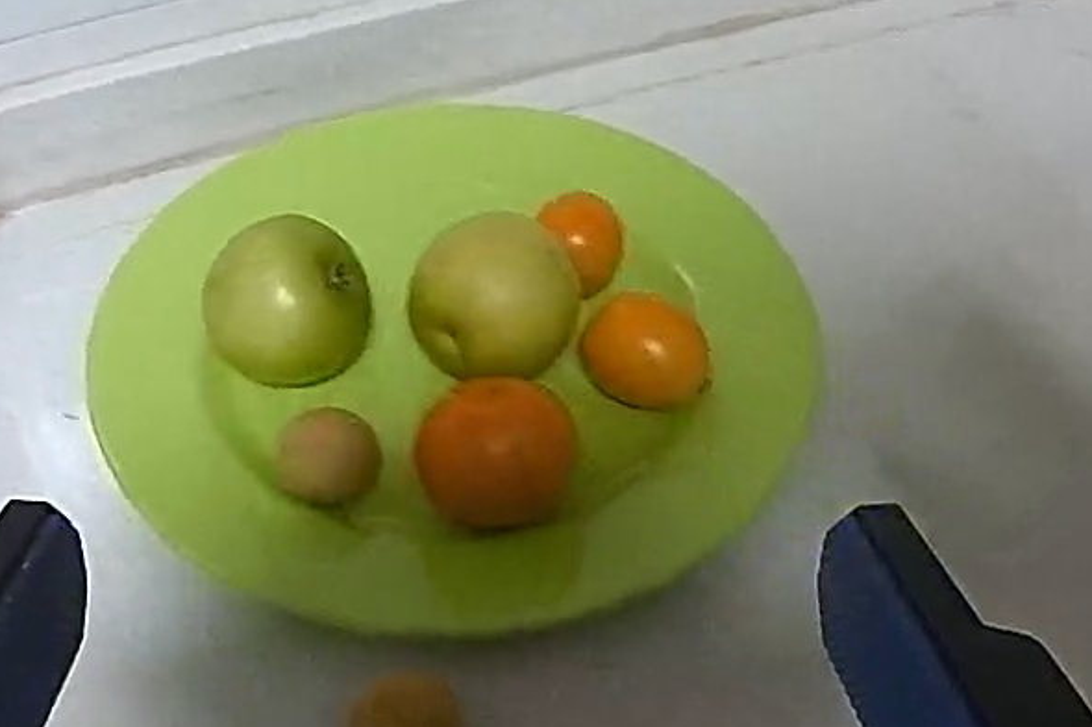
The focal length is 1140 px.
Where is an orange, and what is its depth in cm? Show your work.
Location: (500, 443)
Opposite edges: (413, 454), (576, 454)
Apparent span = 576 - 413 = 163 px
True span ≈ 4.2 cm
Distance from the camera = focal length · true span / apparent span = 1140 · 4.2 / 163 = 29.4 cm
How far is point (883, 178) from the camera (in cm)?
42.5
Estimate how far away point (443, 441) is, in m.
0.287
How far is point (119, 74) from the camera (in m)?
0.415
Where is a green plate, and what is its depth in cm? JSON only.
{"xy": [665, 483], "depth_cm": 30.1}
